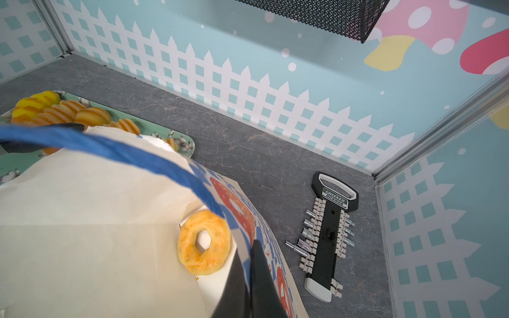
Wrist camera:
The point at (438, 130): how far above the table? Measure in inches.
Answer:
7.4 in.
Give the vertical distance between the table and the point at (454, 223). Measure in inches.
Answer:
5.0 in.
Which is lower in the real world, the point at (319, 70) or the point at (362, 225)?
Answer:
The point at (362, 225).
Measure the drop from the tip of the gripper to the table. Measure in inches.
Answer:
12.0 in.
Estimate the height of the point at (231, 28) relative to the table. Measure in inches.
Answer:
8.9 in.
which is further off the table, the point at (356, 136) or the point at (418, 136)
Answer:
The point at (418, 136).
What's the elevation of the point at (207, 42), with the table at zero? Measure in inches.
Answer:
6.9 in.
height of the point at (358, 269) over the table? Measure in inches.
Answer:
0.0 in.
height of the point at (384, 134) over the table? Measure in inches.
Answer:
4.7 in.
